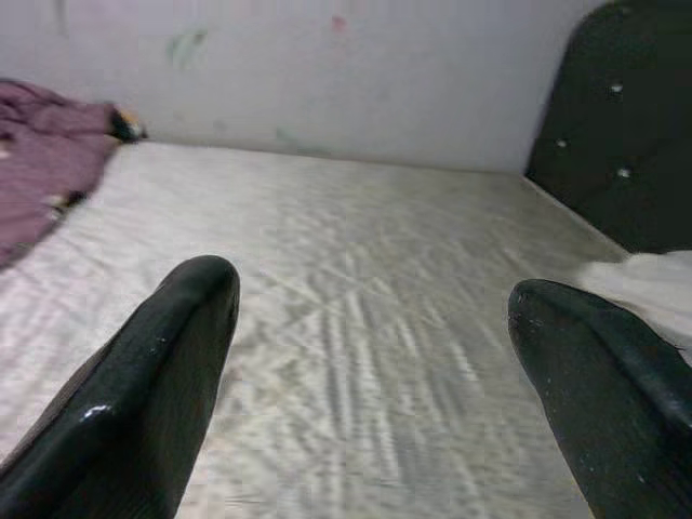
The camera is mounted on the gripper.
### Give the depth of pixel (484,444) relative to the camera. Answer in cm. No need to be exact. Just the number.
52

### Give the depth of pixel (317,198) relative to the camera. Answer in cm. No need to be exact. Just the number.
110

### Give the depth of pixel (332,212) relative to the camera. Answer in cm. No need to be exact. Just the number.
104

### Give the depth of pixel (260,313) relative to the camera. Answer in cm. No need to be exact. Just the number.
68

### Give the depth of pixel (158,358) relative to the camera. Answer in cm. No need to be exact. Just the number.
6

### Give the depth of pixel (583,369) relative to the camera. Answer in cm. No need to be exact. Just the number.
8

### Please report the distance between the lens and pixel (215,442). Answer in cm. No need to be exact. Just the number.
48

